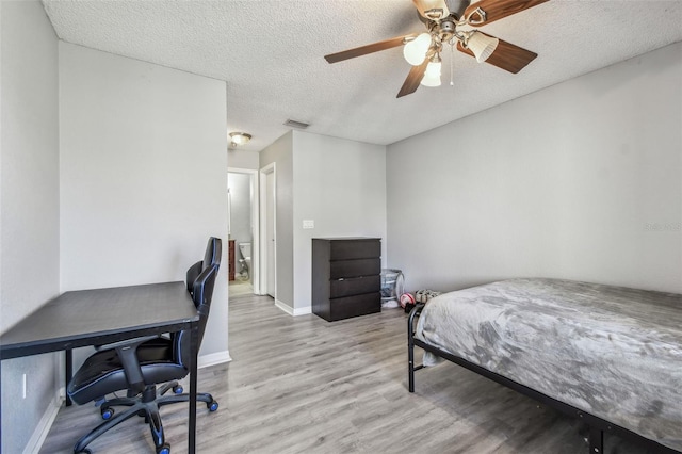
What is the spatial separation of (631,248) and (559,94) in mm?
1494

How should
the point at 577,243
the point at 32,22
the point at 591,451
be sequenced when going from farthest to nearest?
the point at 577,243 → the point at 32,22 → the point at 591,451

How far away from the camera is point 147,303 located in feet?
5.81

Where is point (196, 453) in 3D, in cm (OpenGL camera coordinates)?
(-78, -123, -158)

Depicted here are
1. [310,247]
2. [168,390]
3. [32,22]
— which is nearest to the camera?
[32,22]

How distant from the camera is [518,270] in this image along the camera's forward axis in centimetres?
306

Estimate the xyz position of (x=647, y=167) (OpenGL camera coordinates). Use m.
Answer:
(2.36, 0.46, -2.25)

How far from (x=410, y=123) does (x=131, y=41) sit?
9.64ft

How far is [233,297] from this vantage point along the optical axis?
4.96 m

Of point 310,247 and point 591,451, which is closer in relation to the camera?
point 591,451

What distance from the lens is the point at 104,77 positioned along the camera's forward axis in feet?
7.30

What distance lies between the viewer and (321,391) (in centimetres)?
217

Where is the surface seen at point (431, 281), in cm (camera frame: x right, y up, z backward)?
(124, -76, -404)

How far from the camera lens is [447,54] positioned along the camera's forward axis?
231 cm

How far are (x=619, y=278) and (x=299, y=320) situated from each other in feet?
10.6

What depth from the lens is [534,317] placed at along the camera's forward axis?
1641 mm

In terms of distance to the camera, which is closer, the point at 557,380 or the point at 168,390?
the point at 557,380

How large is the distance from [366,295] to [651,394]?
2.96 m

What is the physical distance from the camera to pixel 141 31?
6.49ft

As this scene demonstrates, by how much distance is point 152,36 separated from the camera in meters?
2.04

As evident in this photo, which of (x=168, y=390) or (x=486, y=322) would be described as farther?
(x=168, y=390)

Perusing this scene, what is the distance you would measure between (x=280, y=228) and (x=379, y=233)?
1.59 meters

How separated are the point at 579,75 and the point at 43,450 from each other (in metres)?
4.63
